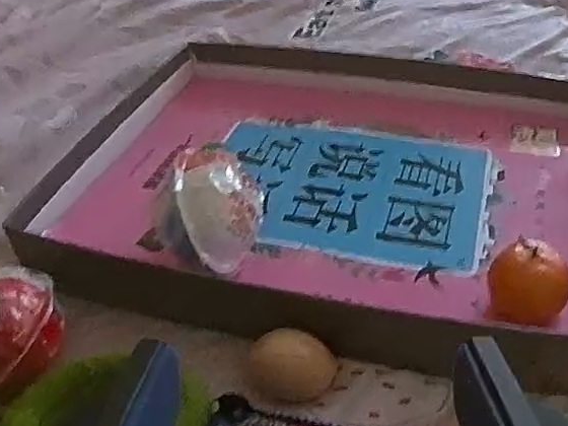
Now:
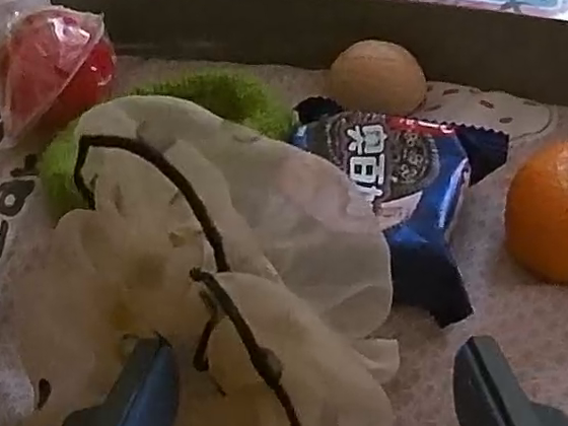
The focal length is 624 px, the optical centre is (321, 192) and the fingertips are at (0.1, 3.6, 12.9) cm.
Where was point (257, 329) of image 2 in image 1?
out of view
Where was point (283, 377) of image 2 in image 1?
out of view
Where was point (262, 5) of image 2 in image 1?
[194, 283]
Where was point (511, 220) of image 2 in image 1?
out of view
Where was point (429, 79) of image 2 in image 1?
[340, 358]
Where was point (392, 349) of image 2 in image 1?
out of view
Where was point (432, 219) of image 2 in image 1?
out of view
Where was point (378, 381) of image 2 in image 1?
out of view
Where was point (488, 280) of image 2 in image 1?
out of view
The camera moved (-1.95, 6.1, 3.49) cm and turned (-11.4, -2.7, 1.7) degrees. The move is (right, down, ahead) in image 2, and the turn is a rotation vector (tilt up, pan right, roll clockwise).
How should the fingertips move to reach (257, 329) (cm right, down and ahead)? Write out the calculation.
Match in image 1: out of view, so can't triangulate
Depth ~ 11.0 cm
Right of the camera = (x - centre x) * depth / focal length = (257 - 321) * 11.0 / 624 = -1.1 cm
Down from the camera = (y - centre y) * depth / focal length = (329 - 192) * 11.0 / 624 = 2.4 cm
From the fingertips = (right, down, depth) - fingertips = (-1.1, 2.4, 11.0) - (0.1, 3.6, 12.9) = (-1.2, -1.2, -1.9) cm
Would the fingertips close on that exact spot? maybe
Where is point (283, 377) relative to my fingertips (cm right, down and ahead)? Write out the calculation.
Match in image 1: out of view, so can't triangulate
Depth ~ 11.0 cm
Right of the camera = (x - centre x) * depth / focal length = (283 - 321) * 11.0 / 624 = -0.7 cm
Down from the camera = (y - centre y) * depth / focal length = (377 - 192) * 11.0 / 624 = 3.3 cm
From the fingertips = (right, down, depth) - fingertips = (-0.7, 3.3, 11.0) - (0.1, 3.6, 12.9) = (-0.8, -0.3, -1.9) cm
Would the fingertips close on that exact spot? yes
